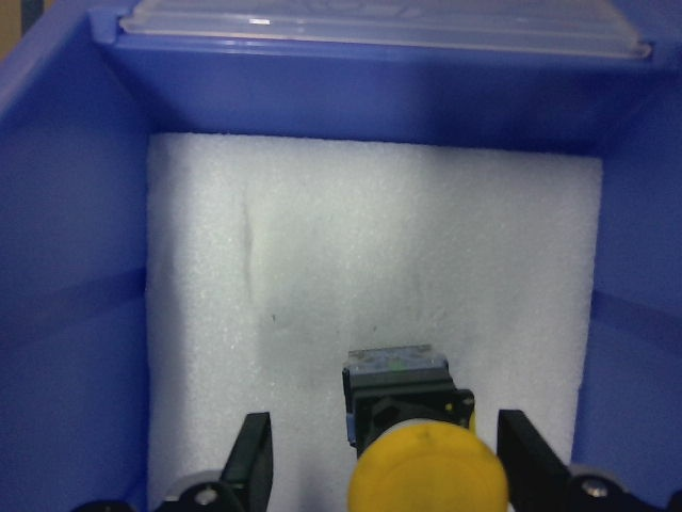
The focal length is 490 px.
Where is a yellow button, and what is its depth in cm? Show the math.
Pixel: (432, 466)
Endpoints: (356, 466), (502, 466)
Apparent size = 502 − 356 = 146 px
Physical size ≈ 3.6 cm
Depth = focal length × physical size ÷ apparent size = 490 × 3.6 ÷ 146 = 12.1 cm
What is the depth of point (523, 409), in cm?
21.4
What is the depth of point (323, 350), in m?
0.21
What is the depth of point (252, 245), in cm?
20.8
